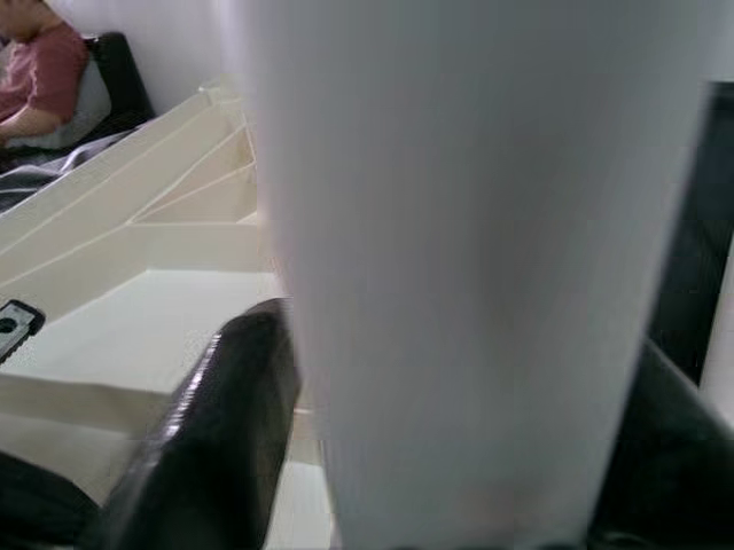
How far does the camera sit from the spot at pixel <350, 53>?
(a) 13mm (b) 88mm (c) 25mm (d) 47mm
d

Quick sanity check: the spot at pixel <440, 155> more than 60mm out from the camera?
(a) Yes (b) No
b

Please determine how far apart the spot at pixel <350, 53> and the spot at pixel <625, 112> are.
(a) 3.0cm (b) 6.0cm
a

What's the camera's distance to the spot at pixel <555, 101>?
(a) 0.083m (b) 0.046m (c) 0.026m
b

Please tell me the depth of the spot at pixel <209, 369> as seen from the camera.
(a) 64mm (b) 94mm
a

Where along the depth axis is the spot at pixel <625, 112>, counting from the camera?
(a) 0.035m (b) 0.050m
b

